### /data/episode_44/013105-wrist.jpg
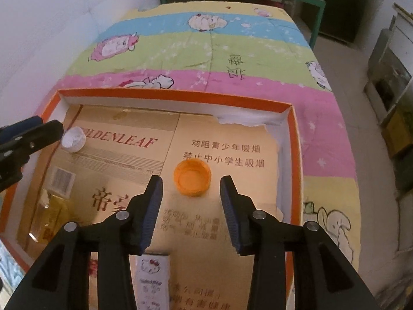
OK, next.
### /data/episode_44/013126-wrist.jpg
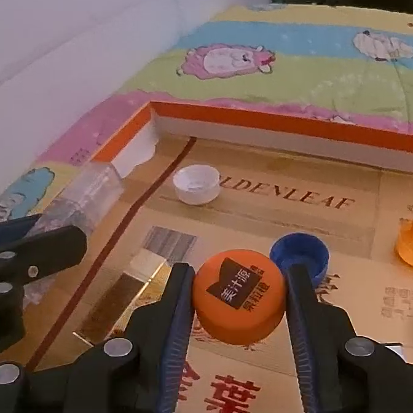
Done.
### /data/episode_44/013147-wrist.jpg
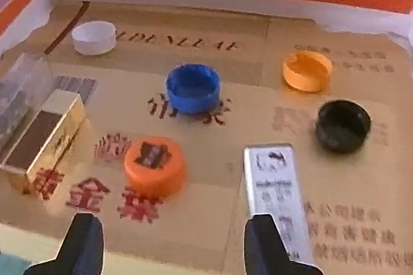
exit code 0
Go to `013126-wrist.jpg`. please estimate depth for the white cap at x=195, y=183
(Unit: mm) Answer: About 248 mm
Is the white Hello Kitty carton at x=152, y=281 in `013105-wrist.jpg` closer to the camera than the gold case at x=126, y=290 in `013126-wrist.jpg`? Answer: Yes
